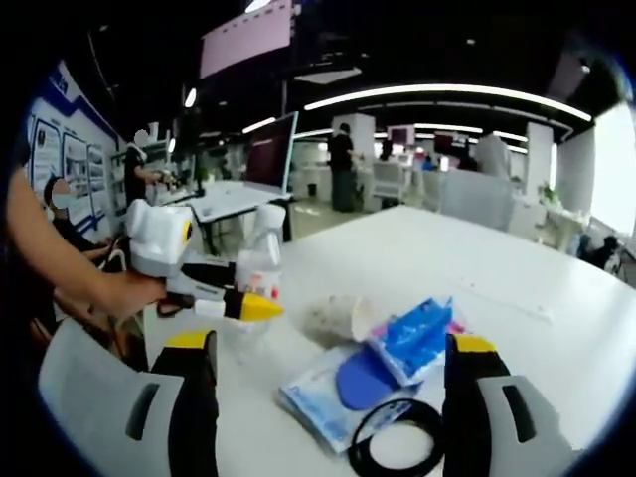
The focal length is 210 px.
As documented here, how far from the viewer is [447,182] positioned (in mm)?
1083

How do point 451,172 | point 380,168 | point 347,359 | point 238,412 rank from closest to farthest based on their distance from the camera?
point 238,412 < point 347,359 < point 451,172 < point 380,168

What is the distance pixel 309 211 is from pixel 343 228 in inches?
133.61

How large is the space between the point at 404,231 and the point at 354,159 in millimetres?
3121

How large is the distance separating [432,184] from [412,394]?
8.249 ft

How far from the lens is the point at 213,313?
7.14 inches

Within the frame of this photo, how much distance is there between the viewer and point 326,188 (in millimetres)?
4663

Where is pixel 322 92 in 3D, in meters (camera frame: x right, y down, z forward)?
(-0.128, -3.764, 4.365)

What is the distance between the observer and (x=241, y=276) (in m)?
0.22

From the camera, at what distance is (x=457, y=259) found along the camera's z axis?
509 mm

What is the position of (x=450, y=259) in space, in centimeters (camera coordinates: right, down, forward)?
(34.2, 5.0, 51.4)

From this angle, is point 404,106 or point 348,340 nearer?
point 348,340

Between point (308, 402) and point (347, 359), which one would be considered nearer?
point (308, 402)

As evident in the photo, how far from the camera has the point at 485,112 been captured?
11.321 ft

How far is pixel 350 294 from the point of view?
1.315 ft

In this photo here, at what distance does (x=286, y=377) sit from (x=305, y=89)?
554.0 cm

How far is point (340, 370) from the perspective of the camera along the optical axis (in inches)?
9.09
